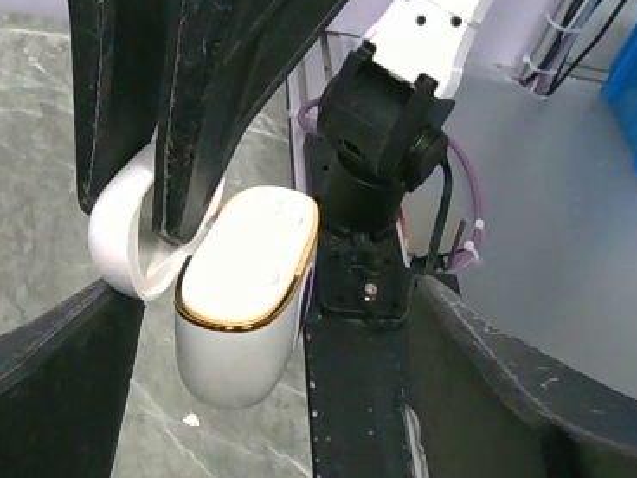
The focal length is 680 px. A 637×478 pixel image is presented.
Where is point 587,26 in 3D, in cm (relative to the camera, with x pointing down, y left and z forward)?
(-23.5, -29.8, 74.5)

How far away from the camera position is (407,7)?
16.67 inches

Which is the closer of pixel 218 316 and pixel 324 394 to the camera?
pixel 218 316

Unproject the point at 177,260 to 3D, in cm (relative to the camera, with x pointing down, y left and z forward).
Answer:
(0.4, 2.8, 13.6)

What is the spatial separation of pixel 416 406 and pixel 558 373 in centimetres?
37.0

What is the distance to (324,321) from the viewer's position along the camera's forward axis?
48.3 centimetres

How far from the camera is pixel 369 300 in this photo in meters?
0.496

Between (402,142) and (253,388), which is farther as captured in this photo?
(402,142)

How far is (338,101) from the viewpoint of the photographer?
0.447 meters

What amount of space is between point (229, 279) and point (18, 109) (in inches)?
19.75

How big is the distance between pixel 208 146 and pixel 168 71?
0.016 metres

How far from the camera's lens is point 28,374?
9.0 centimetres

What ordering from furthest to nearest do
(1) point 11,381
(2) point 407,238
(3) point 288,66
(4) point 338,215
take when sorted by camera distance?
(2) point 407,238, (4) point 338,215, (3) point 288,66, (1) point 11,381

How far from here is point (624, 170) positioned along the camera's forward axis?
70.7 centimetres

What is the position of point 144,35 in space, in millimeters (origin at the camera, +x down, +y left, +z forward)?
(-40, 34, 129)

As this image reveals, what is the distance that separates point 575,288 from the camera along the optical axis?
56.8cm

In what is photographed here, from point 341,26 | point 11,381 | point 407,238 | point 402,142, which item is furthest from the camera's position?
point 341,26

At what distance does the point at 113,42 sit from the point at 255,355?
62 millimetres

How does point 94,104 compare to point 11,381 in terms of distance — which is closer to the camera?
point 11,381

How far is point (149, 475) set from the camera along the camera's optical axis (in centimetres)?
38.2

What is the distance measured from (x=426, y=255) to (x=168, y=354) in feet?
0.727

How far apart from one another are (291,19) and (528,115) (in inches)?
25.01

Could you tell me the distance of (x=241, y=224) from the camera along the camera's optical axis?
145 mm
